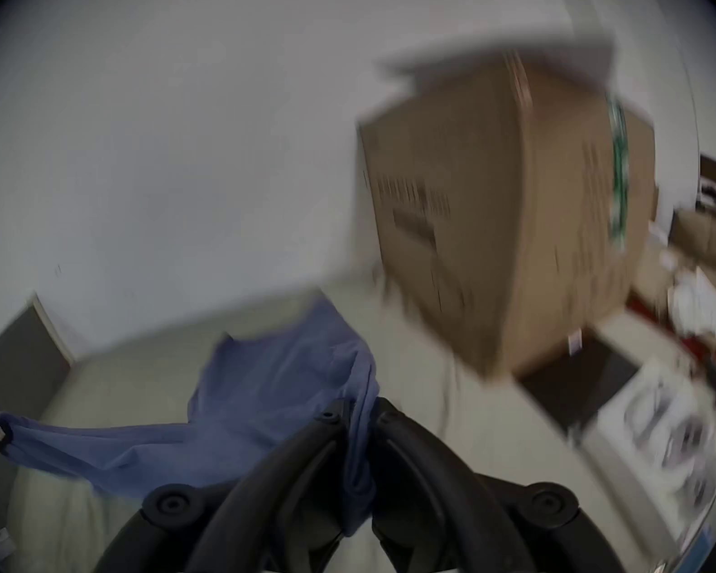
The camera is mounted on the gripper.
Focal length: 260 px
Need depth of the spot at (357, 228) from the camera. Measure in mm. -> approx. 824 mm
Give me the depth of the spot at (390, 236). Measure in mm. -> approx. 698 mm
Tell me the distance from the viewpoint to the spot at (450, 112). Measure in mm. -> approx. 282 mm
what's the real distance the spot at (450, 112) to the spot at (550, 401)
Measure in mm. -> approx. 458 mm
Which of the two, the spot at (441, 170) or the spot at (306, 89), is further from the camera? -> the spot at (306, 89)
